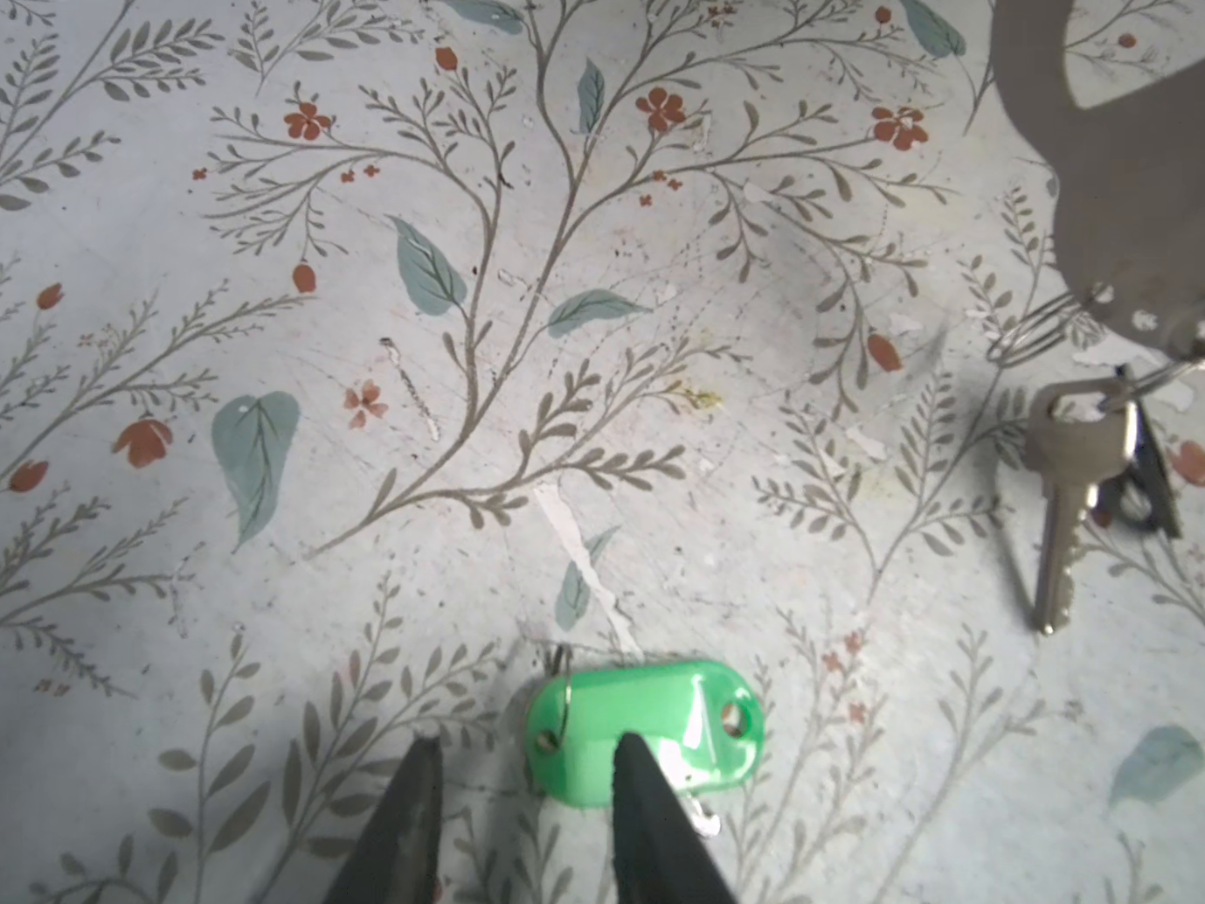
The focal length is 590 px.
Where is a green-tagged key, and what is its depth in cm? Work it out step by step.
Position in the image: (689, 707)
Opposite edges: (526, 746), (762, 722)
Span in pixels = √((762 - 526)² + (746 - 722)²) = 237 px
True span ≈ 4.8 cm
Depth = focal length × true span / span in pixels = 590 × 4.8 / 237 = 11.9 cm
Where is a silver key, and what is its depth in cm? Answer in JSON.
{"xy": [1079, 452], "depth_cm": 12.7}
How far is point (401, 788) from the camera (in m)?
0.080
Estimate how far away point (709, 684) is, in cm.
11.9
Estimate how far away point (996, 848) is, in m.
0.116
